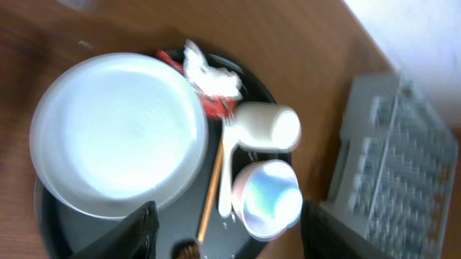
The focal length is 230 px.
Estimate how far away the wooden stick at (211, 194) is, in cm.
34.3
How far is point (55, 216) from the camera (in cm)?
24.2
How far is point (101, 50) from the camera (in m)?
0.271
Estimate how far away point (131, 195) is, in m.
0.291
